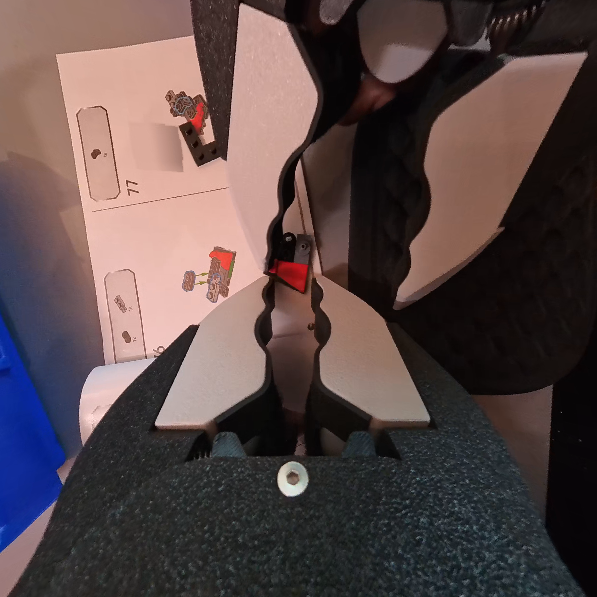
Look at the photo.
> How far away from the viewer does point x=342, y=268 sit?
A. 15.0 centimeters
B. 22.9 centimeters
A
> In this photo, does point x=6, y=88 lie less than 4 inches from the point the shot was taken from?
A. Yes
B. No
B
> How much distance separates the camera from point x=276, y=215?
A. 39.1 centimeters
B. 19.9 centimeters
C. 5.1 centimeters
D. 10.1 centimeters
D
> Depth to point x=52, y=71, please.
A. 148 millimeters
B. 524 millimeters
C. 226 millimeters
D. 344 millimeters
A
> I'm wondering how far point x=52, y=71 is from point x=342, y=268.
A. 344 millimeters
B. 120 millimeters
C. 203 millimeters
C
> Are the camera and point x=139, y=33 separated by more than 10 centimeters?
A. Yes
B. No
A
